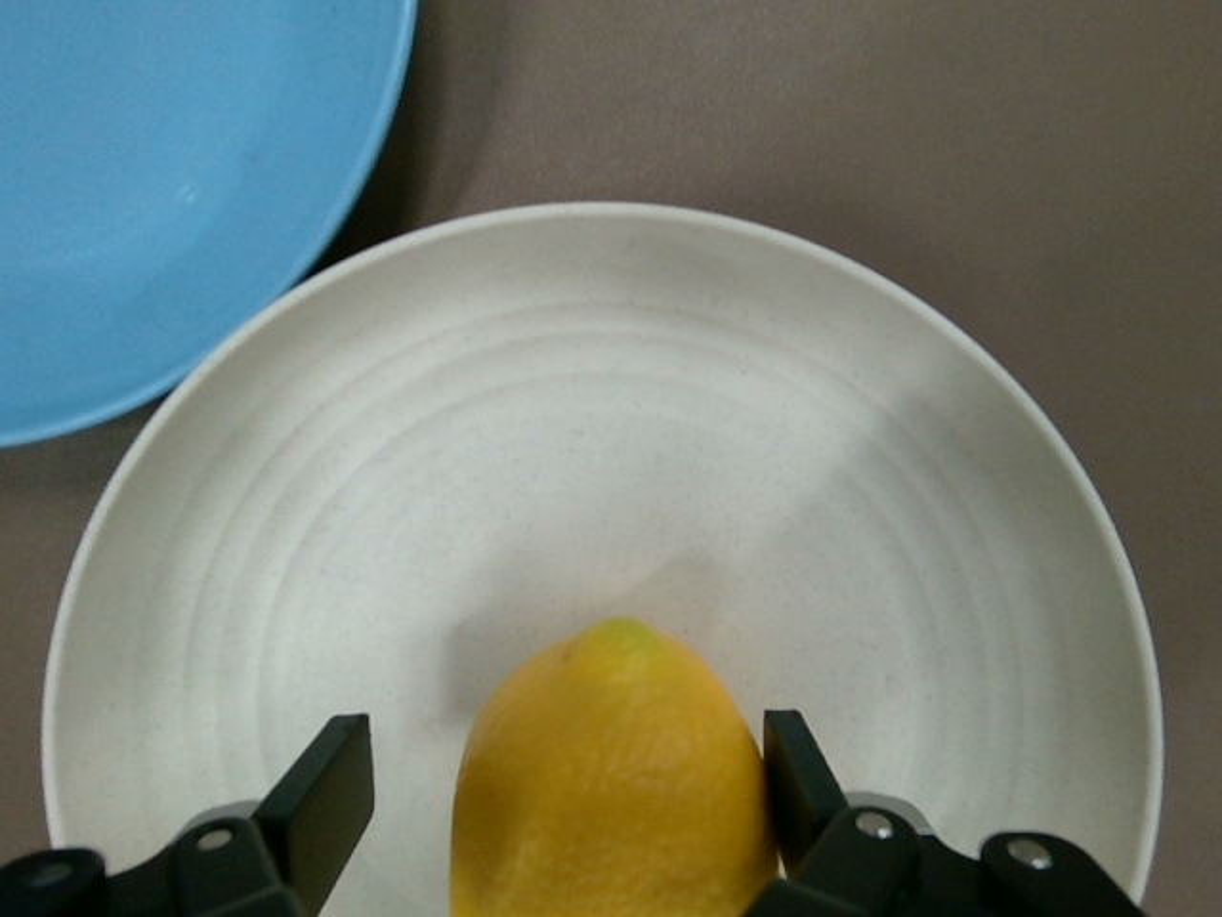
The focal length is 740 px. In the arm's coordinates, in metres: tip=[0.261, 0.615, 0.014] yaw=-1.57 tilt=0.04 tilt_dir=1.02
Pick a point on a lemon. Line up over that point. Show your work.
Lemon: pixel (613, 793)
Spot straight below the gripper: (567, 730)
Error right in the picture ≈ 0.011 m
Error up in the picture ≈ 0.009 m, after correcting for the viewing angle (in raw pixels, the point is below the landing spot)
Picture right, in the arm's axes = (cos(yaw), sin(yaw)) = (cos(-1.57), sin(-1.57)) = (0.001, -1.000)
Picture up, in the arm's axes = (-sin(yaw), cos(yaw)) = (1.000, 0.001)
Move = error right × picture right + error up × picture up = 0.011 × (0.001, -1.000) + 0.009 × (1.000, 0.001) = (0.009, -0.011) m
New position = tip + move = (0.261, 0.615) + (0.009, -0.011) = (0.270, 0.604) m
Length of the move = √(0.009² + (-0.011)²) = 0.014 m
Lined up before the move (within 0.02 m)? 0.014 < 0.02, so yes
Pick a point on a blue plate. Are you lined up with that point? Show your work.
Blue plate: pixel (193, 142)
Spot straight below the gripper: (567, 730)
Error right in the picture ≈ -0.079 m
Error up in the picture ≈ 0.129 m
Picture right, in the arm's axes = (cos(yaw), sin(yaw)) = (cos(-1.57), sin(-1.57)) = (0.001, -1.000)
Picture up, in the arm's axes = (-sin(yaw), cos(yaw)) = (1.000, 0.001)
Move = error right × picture right + error up × picture up = -0.079 × (0.001, -1.000) + 0.129 × (1.000, 0.001) = (0.129, 0.079) m
New position = tip + move = (0.261, 0.615) + (0.129, 0.079) = (0.390, 0.694) m
Length of the move = √(0.129² + 0.079²) = 0.151 m
Lined up (within 0.02 m)? 0.151 ≥ 0.02, so no
